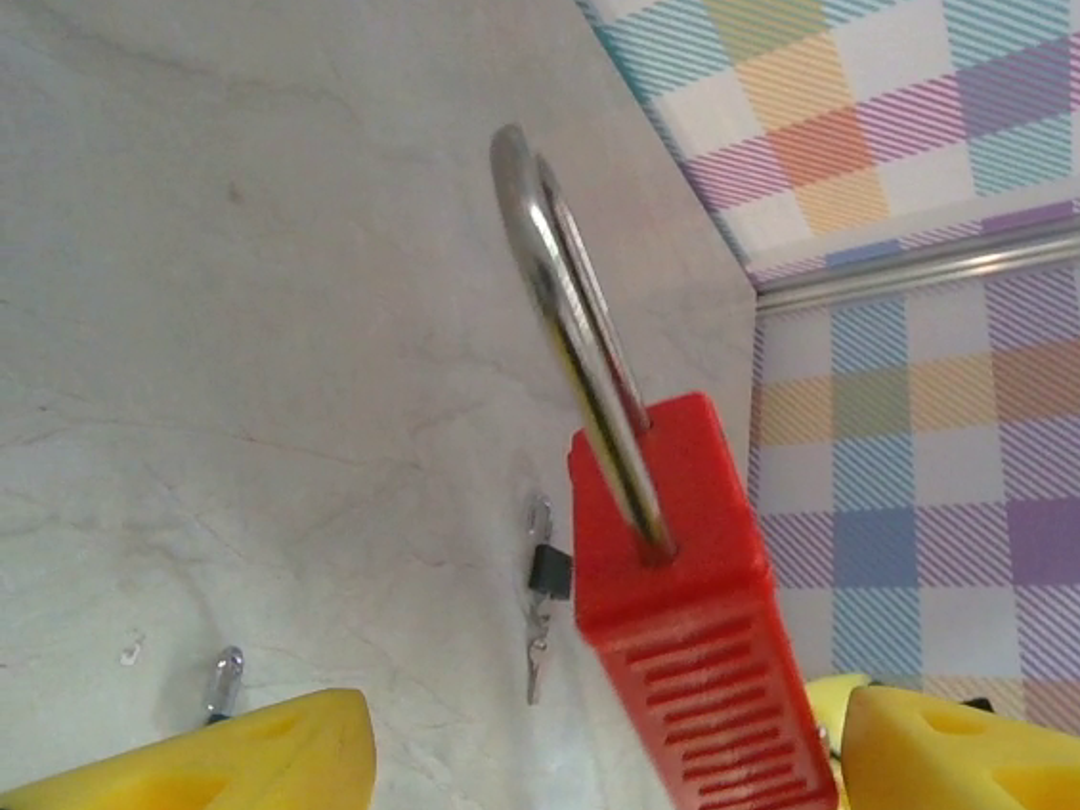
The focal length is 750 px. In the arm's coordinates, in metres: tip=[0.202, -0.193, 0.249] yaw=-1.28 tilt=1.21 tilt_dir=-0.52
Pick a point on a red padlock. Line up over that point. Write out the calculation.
Red padlock: at (673, 577)
Going straight down, the gripper lands at: (607, 731)
Offset right in the image ≈ -0.019 m (measured in the arm's xy plane; from this camera angle, the point appears right of the landing spot)
Offset up in the image ≈ 0.017 m
Image right, in the arm's axes = (cos(yaw), sin(yaw)) = (cos(-1.28), sin(-1.28)) = (0.287, -0.958)
Image up, in the arm's axes = (-sin(yaw), cos(yaw)) = (0.958, 0.287)
Move = offset right · image right + offset up · image up = -0.019 · (0.287, -0.958) + 0.017 · (0.958, 0.287) = (0.011, 0.023) m
Target = tip + move = (0.202, -0.193) + (0.011, 0.023) = (0.213, -0.170) m
Length of the move = √(0.011² + 0.023²) = 0.025 m
Lined up before the move (within 0.02 m)? 0.025 ≥ 0.02, so no
